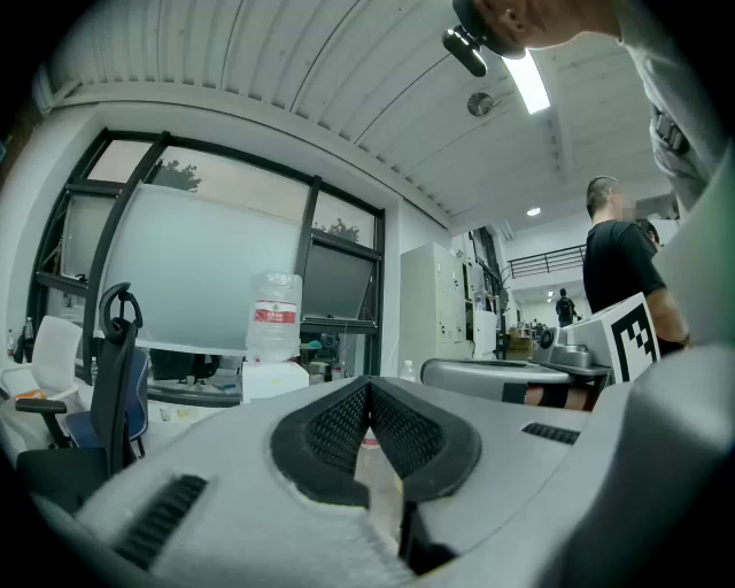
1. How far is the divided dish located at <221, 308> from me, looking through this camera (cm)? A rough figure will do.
no divided dish visible
2. Point to a bottle.
<277, 316>
